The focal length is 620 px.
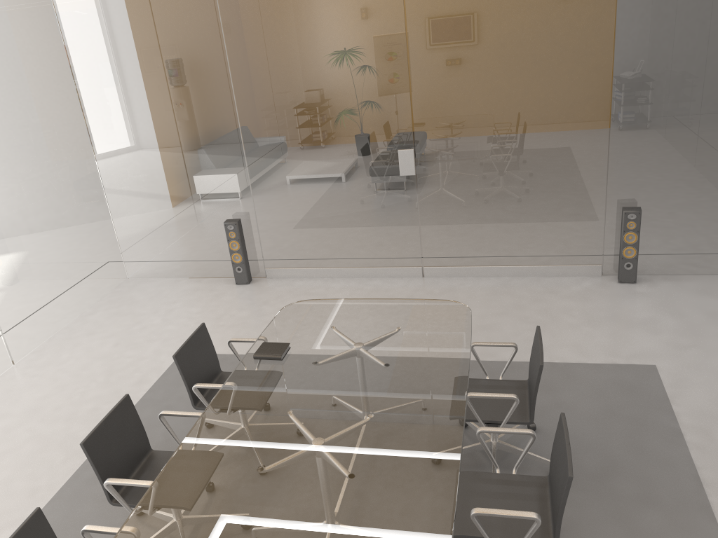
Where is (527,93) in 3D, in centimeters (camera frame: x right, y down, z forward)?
(147, -153, 543)

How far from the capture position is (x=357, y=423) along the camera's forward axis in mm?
3069

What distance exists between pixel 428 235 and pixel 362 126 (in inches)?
48.7

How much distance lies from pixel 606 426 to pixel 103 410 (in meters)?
3.59

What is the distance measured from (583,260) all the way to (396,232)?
1.81 m

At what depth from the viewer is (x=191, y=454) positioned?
298 cm

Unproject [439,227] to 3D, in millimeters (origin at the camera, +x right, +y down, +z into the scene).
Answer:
(787, -409, 6096)

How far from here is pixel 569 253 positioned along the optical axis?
5.92m

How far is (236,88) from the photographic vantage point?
5968mm

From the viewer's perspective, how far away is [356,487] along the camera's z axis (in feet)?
8.73

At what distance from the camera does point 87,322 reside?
20.3 feet

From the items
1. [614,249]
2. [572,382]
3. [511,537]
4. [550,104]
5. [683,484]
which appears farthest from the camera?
[614,249]

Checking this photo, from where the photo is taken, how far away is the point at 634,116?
17.5ft

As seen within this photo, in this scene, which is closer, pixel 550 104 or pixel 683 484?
pixel 683 484

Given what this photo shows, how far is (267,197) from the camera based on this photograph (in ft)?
20.9

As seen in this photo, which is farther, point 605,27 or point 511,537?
point 605,27

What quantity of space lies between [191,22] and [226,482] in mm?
4562

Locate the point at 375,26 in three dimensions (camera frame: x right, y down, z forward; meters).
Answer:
(0.15, -2.13, 5.47)

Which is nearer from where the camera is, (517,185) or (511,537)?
(511,537)

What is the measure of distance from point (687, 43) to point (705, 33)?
138mm

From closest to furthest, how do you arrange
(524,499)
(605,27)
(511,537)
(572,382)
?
(511,537)
(524,499)
(572,382)
(605,27)

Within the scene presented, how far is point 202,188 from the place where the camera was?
6.49 m

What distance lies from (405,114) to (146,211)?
9.95 ft
